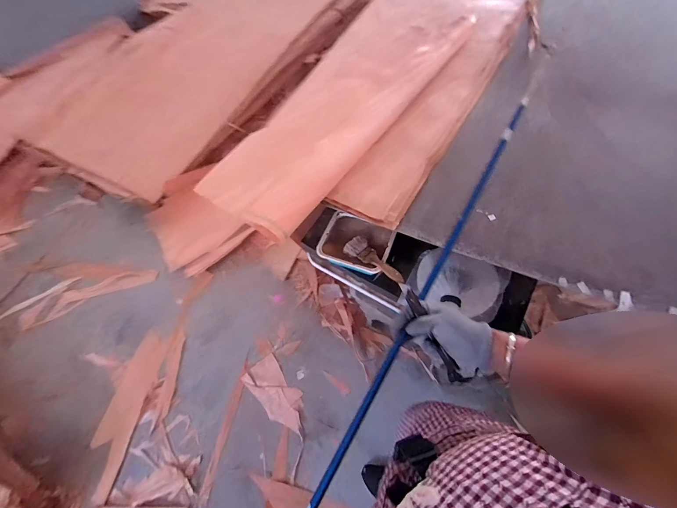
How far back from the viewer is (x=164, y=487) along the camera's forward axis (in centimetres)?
116.4

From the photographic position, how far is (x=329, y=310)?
1412 millimetres

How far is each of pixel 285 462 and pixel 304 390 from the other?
0.260 meters

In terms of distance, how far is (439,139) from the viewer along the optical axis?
785 millimetres

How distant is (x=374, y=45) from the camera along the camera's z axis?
41.02 inches

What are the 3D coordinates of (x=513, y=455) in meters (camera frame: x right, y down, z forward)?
(0.154, 0.177, 0.261)

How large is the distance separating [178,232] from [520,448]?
1728 millimetres

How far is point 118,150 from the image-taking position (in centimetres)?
192.8

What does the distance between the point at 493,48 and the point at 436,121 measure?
357 millimetres

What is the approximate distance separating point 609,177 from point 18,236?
299.3 centimetres

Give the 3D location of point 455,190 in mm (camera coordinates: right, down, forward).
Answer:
(292, -158, 740)

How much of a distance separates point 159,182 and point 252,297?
0.825 meters

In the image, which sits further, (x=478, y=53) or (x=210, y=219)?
(x=210, y=219)

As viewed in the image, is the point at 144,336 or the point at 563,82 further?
the point at 144,336

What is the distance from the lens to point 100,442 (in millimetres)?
1286

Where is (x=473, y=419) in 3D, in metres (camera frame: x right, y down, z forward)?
(0.228, 0.278, 0.501)

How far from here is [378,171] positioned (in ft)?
2.477

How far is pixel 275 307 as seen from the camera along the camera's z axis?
1.475 meters

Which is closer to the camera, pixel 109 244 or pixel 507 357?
pixel 507 357

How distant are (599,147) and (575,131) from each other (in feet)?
0.220

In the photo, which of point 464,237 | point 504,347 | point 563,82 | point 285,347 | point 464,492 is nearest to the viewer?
point 464,492

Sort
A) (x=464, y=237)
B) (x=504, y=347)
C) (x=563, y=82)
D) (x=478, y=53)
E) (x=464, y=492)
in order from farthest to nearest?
(x=478, y=53) → (x=563, y=82) → (x=464, y=237) → (x=504, y=347) → (x=464, y=492)

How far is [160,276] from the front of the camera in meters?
1.620
